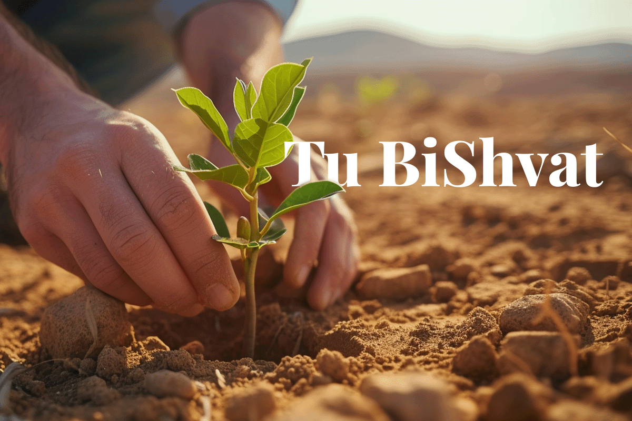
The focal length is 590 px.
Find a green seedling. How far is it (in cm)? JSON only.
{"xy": [252, 164], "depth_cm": 29.5}
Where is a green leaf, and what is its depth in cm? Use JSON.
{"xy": [307, 196], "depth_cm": 30.7}
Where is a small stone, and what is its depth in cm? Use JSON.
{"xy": [76, 328], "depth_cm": 32.7}
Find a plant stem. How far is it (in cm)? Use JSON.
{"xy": [250, 276], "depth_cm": 32.3}
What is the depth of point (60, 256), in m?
0.355
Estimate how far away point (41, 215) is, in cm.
33.7
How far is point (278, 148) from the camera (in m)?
0.290
